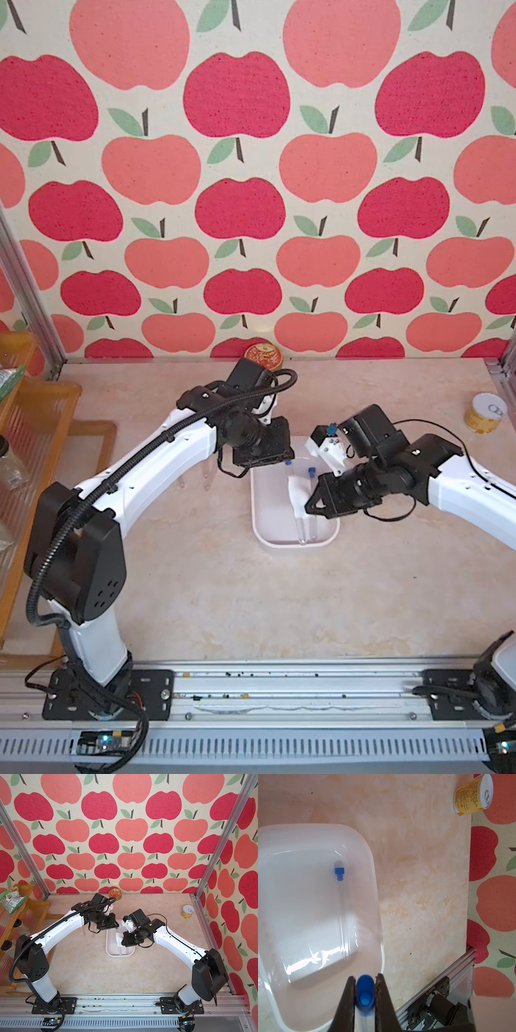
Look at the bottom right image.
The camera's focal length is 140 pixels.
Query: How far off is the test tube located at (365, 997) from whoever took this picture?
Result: 8.0 cm
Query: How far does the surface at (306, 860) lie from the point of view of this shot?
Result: 19.9 cm
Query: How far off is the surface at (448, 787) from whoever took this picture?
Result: 41.5 cm
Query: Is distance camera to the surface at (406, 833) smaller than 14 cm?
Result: nope
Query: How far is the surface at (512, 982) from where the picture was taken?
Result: 62.3 cm
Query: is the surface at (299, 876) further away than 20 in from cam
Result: nope
